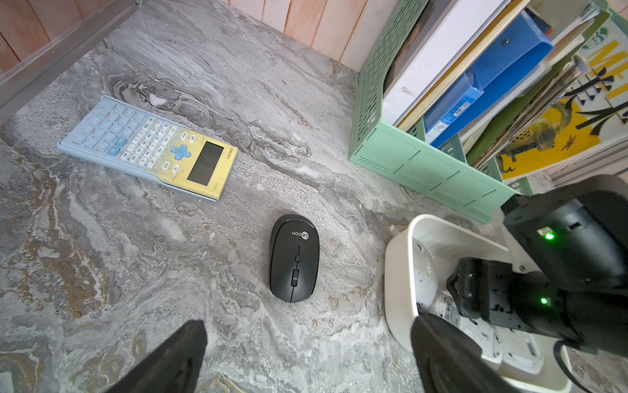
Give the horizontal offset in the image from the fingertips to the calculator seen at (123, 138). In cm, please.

Looks like 21 cm to the left.

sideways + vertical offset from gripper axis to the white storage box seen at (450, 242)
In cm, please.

It's 21 cm to the right and 11 cm down in the gripper's frame.

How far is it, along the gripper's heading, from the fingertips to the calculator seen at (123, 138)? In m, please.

About 0.19 m.

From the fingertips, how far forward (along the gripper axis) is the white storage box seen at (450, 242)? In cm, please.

21 cm forward.

